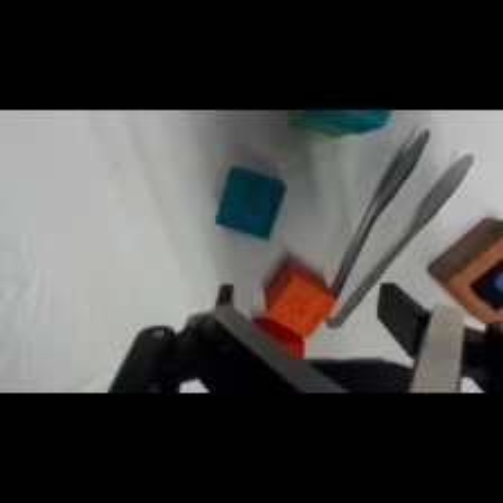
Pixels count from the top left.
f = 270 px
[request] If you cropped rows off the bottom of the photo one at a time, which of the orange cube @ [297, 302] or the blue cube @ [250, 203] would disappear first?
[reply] the orange cube
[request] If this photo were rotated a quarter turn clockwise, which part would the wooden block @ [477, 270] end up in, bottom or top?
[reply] bottom
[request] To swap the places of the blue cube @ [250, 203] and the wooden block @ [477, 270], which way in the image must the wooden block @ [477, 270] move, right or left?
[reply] left
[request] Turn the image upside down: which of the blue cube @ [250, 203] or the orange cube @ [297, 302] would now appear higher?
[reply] the orange cube
